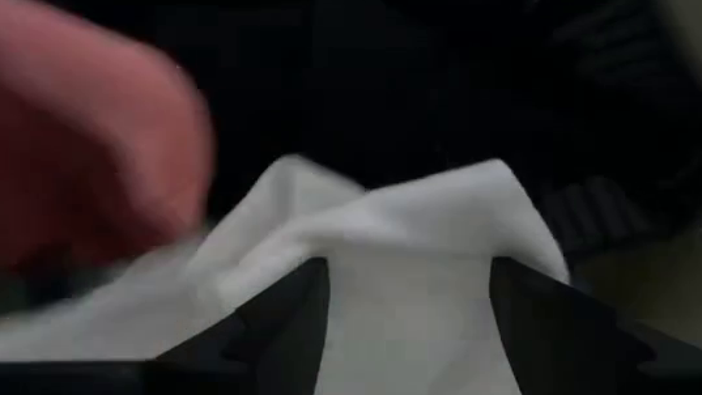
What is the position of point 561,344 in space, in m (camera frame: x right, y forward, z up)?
(0.037, 0.072, -0.026)

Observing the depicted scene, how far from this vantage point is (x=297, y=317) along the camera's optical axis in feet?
0.251

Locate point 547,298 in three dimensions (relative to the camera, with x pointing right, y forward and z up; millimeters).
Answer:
(37, 79, -19)

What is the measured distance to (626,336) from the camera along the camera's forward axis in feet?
0.208

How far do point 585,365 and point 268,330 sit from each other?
5.1 cm

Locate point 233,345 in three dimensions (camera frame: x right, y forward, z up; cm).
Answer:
(-1.7, 6.2, -2.2)

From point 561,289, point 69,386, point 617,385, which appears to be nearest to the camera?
point 69,386

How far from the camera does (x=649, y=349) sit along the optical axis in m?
0.059

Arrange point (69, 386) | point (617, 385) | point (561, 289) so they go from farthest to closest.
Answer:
point (561, 289) > point (617, 385) > point (69, 386)

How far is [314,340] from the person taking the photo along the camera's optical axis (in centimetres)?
9.0

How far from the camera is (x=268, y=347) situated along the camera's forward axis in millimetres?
64

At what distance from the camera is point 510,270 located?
0.309ft

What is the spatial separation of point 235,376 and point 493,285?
70mm

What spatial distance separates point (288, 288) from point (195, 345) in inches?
0.97

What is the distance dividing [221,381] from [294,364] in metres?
0.029

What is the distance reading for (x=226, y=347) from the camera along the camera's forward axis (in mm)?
62

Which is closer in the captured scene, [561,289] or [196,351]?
[196,351]

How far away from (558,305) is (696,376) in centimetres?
2.9

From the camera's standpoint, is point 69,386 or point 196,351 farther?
point 196,351

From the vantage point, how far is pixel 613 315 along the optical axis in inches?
2.80

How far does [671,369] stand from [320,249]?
0.270 ft

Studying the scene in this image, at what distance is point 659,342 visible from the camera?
6.2 cm
